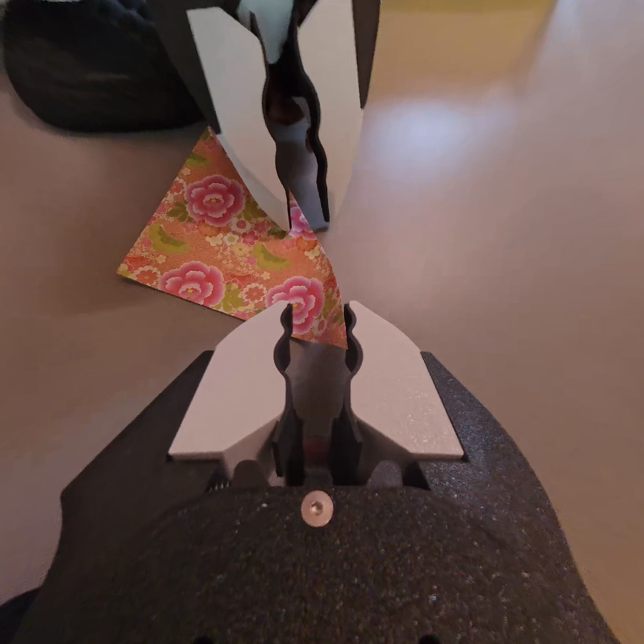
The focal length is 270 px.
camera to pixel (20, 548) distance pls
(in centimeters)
Its depth is about 11.3 cm.
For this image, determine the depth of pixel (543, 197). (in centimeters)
19.3 cm, roughly.
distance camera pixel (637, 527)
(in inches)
Maybe 5.5 in.
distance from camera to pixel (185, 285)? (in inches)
I'd say 5.9 in.
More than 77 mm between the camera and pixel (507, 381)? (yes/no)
yes
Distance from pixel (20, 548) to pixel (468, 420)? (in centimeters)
18.4 cm
